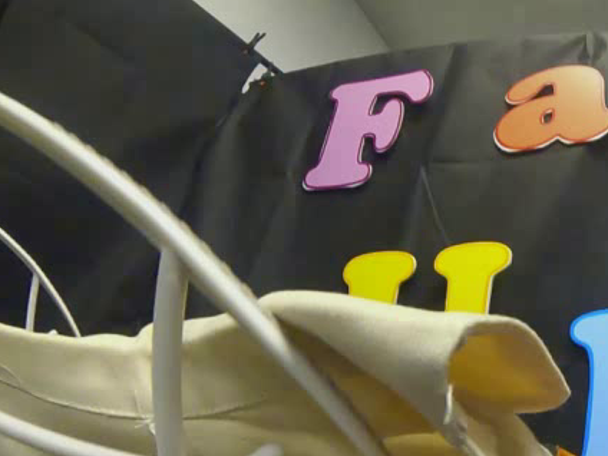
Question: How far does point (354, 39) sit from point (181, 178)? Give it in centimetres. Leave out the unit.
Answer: 181.1

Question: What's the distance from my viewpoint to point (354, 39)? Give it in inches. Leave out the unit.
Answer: 96.4

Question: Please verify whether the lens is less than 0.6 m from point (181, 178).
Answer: no

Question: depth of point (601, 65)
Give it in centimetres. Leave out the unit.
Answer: 67.8

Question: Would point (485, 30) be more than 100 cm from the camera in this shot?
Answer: yes

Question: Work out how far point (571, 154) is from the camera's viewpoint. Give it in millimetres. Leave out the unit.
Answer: 627

